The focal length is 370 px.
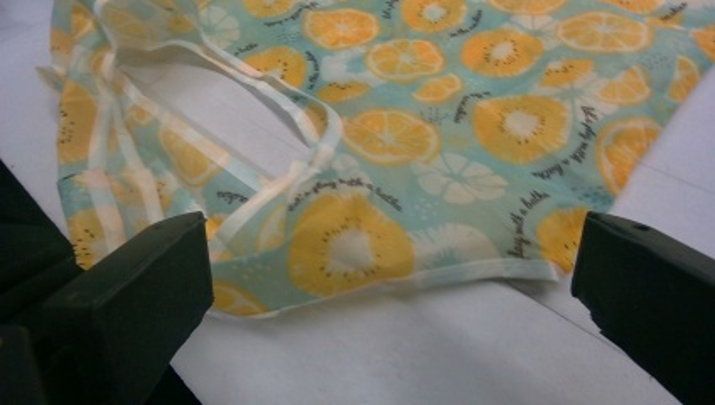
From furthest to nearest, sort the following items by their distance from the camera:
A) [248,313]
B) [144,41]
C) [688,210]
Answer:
[144,41] → [688,210] → [248,313]

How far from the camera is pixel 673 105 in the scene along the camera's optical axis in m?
0.187

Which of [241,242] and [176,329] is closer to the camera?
[176,329]

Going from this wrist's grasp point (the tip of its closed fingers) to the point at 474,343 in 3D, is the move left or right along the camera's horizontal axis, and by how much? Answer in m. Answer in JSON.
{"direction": "right", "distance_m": 0.035}

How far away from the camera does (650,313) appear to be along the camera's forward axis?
0.069 m

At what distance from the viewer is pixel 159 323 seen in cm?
6.8

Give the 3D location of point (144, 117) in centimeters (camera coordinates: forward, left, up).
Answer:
(20.2, 11.8, 4.8)

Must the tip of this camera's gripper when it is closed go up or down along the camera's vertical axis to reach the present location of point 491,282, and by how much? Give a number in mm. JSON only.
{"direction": "down", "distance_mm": 24}

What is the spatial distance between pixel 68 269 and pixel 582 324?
0.227 meters

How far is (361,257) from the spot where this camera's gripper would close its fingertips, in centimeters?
2.3

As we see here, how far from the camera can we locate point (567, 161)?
0.555 feet

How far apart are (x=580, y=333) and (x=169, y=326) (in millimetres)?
138

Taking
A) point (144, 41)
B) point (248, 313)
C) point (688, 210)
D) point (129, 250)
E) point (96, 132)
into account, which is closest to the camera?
point (129, 250)

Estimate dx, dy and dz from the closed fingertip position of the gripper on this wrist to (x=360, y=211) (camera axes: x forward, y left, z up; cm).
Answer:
(2.6, 0.7, 0.5)

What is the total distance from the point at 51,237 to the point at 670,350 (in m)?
0.241

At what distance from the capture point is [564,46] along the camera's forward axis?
21.3cm

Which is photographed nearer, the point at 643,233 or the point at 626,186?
the point at 643,233

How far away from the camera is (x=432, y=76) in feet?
0.710

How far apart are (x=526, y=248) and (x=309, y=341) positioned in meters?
0.092

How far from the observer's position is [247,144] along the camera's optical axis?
0.204m

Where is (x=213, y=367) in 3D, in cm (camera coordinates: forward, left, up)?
(14.1, 5.5, -6.4)

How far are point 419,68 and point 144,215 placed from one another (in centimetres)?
17.1

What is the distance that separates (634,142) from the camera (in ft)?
0.571

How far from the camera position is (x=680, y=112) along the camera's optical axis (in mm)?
189

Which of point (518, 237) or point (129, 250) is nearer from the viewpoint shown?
point (129, 250)

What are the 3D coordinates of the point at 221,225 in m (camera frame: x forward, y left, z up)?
(0.151, 0.055, -0.009)

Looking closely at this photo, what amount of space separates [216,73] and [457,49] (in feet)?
0.516
